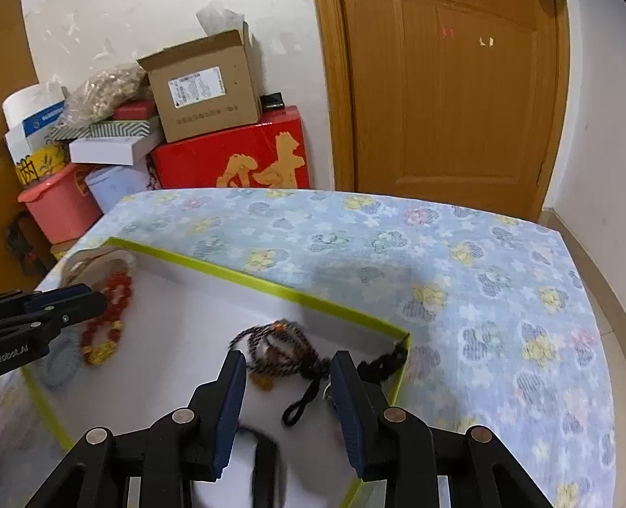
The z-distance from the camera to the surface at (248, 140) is 678 mm.
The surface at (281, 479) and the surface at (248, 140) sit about 704 mm from each other.
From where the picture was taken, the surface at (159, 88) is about 562 mm away.
